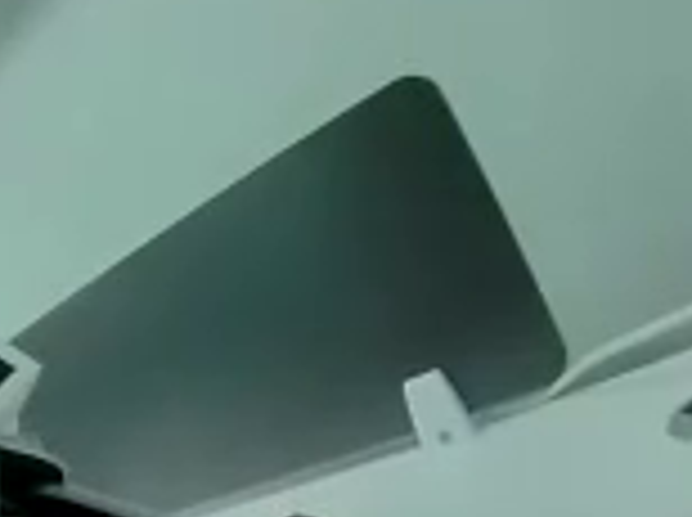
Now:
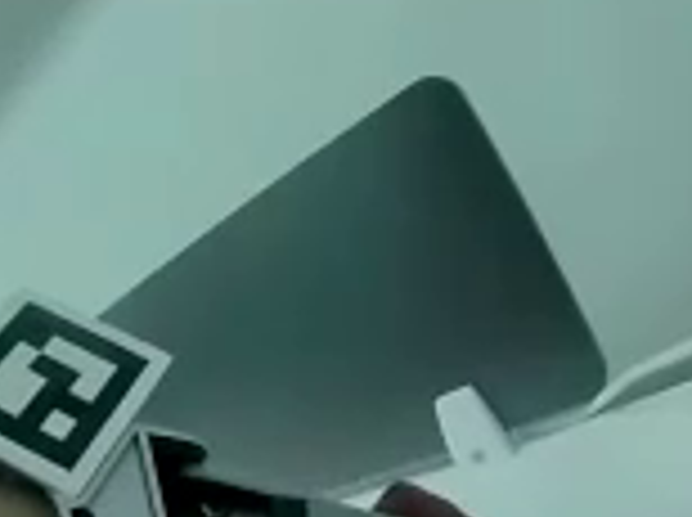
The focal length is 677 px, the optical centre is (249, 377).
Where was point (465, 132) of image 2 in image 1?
[440, 128]
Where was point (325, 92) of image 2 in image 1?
[292, 89]
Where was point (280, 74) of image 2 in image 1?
[248, 70]
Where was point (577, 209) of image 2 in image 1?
[532, 208]
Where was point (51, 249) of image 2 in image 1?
[3, 236]
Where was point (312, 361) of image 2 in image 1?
[283, 346]
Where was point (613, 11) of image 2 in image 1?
[572, 22]
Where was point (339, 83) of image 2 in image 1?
[305, 80]
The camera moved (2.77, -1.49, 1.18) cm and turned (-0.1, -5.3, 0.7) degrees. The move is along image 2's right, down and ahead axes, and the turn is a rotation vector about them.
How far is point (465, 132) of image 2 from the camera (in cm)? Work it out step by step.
Match in image 1: (440, 128)
Lens distortion: too large to triangulate
Depth by eye ≈ 40.3 cm
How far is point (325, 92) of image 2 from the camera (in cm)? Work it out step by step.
Match in image 1: (292, 89)
Lens distortion: too large to triangulate
Depth by eye ≈ 72.3 cm
